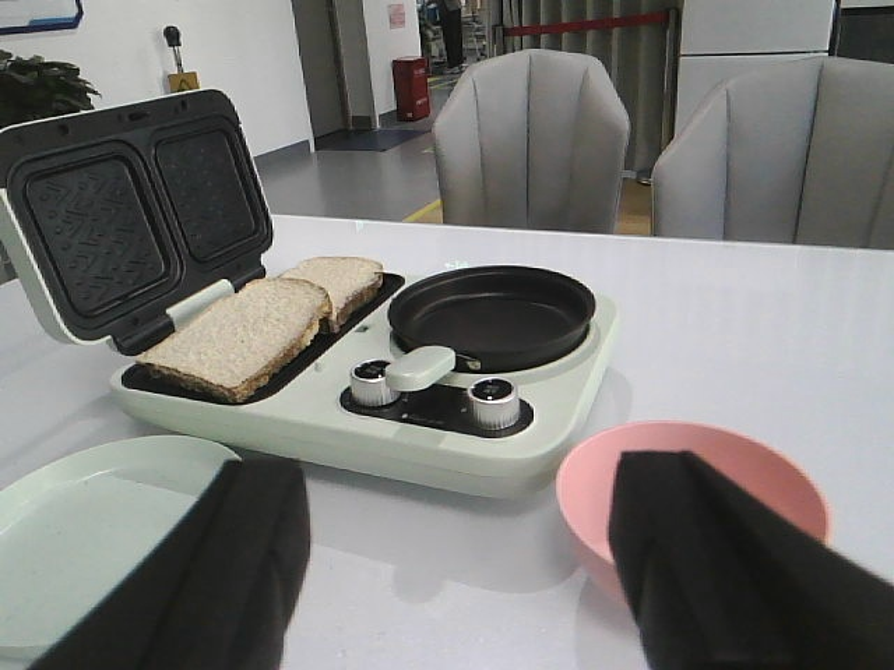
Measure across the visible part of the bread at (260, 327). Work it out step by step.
True size ≈ 13.3 cm
Edges: (181, 385), (318, 287)
Size in the image = √((318 − 181)² + (385 − 287)²) = 168 px
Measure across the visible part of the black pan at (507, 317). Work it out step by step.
True size ≈ 15.6 cm
Edges: (389, 318), (590, 318)
Size in the image = 590 − 389 = 201 px
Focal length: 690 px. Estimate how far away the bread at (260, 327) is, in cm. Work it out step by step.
Distance from the camera = focal length × true size ÷ size in the image = 690 × 13.3 ÷ 168 = 54.6 cm
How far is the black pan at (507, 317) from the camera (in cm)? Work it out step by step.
Distance from the camera = focal length × true size ÷ size in the image = 690 × 15.6 ÷ 201 = 53.6 cm
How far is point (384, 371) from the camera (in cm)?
41.5
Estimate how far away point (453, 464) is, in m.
0.411
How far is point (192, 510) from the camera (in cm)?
9.3
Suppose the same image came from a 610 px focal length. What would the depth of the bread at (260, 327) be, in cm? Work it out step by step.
Distance from the camera = focal length × true size ÷ size in the image = 610 × 13.3 ÷ 168 = 48.3 cm
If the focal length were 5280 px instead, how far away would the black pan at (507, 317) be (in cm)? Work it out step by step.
Distance from the camera = focal length × true size ÷ size in the image = 5280 × 15.6 ÷ 201 = 409.8 cm
